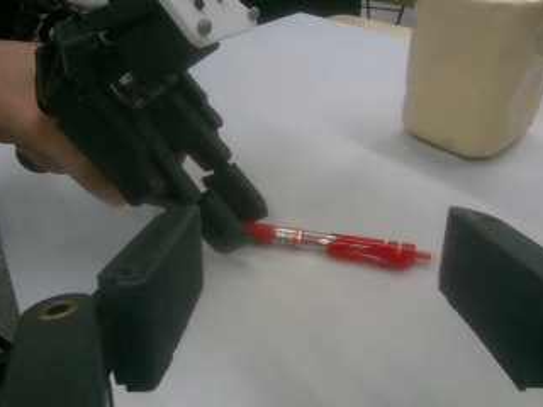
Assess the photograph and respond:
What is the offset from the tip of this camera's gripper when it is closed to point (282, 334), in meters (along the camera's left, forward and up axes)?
(0.008, 0.076, -0.060)

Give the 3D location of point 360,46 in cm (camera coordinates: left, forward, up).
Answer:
(-11.7, 47.7, 20.6)

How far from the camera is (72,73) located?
0.158 meters

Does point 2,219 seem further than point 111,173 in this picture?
Yes

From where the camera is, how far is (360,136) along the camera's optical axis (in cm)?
31.7

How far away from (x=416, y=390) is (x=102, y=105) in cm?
18.8

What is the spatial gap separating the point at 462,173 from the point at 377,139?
0.247ft

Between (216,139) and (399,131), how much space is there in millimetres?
172

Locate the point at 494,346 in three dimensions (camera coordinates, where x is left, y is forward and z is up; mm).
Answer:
(-48, 77, -31)

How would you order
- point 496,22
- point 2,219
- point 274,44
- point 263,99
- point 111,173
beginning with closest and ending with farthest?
1. point 111,173
2. point 496,22
3. point 2,219
4. point 263,99
5. point 274,44

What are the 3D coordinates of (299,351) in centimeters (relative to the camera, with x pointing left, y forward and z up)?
(-1.4, 17.9, -7.2)

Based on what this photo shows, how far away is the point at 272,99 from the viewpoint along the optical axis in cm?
38.8

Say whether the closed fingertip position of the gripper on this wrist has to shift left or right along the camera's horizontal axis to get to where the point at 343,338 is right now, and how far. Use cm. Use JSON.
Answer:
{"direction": "right", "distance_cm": 2.2}

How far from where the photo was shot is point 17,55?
0.655 ft

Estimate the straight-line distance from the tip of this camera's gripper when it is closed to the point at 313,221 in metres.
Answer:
0.136

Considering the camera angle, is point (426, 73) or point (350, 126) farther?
point (350, 126)

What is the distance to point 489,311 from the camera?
0.079 m

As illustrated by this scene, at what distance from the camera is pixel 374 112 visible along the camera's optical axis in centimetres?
34.7

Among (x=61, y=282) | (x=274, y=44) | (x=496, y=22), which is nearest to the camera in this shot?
(x=496, y=22)

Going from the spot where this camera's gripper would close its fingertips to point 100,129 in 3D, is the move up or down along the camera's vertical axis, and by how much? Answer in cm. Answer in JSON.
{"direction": "up", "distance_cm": 4.0}

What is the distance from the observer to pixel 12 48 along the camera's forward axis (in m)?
0.202

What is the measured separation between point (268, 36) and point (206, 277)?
0.432 meters

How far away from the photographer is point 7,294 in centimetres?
109.2

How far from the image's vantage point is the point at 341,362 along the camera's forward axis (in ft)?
0.567

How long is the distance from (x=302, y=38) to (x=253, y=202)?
0.377 metres

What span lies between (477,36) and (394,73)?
0.192 metres

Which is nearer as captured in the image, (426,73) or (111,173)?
(111,173)
